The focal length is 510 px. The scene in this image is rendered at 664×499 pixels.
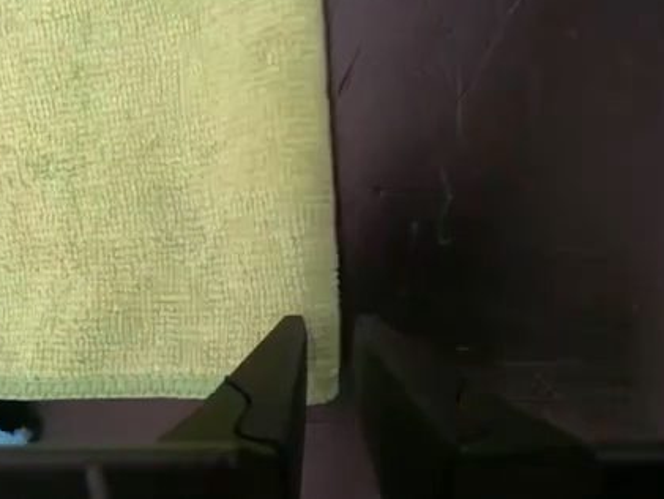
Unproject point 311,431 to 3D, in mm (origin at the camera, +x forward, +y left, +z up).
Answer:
(125, 5, -45)

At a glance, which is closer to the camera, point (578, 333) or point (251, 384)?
point (251, 384)

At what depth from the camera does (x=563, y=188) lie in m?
0.12

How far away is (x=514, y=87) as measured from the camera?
11.7 cm

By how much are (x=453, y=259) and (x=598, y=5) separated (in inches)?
2.44

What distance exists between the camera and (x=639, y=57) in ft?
0.38

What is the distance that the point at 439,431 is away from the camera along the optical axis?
0.205 feet

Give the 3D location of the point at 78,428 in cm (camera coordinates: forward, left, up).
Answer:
(12.8, 6.7, -4.7)

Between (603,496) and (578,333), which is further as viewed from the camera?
(578,333)

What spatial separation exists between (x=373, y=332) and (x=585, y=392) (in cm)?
5.7

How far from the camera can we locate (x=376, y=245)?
12.2 centimetres

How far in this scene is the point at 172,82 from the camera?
12.0 cm

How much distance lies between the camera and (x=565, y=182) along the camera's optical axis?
0.385 feet

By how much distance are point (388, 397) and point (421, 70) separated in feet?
0.25

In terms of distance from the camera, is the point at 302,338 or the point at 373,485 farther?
the point at 373,485

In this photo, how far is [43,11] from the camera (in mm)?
121

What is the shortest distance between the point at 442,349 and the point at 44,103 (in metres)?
0.12

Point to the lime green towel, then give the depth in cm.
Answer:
[44,169], 12.2 cm
